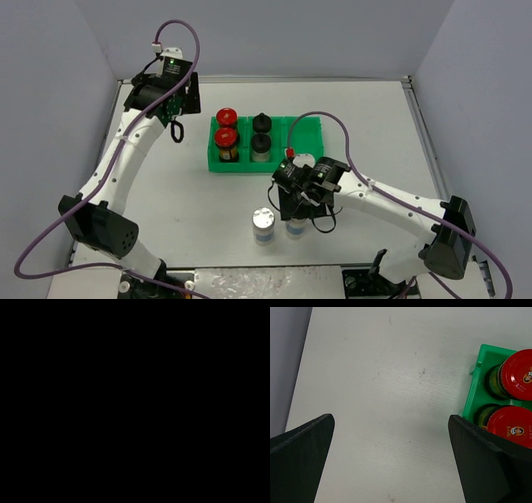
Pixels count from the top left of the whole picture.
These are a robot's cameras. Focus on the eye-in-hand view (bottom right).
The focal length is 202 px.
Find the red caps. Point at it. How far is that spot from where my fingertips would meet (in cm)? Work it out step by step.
Where the fingertips would meet: at (391, 418), depth ≈ 14.9 cm
Red caps: at (524, 393), depth ≈ 25.0 cm
Ahead = object depth - fingertip depth = 25.0 - 14.9 = 10.1 cm
Right of the fingertips ≈ 16.3 cm
Down from the fingertips ≈ -2.0 cm
Distance = √(ahead² + right² + down²) = √(10.1² + 16.3² + (-2.0)²) = 19.3 cm
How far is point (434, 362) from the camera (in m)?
0.411
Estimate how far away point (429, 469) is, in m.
0.407
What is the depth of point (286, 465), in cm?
8.8
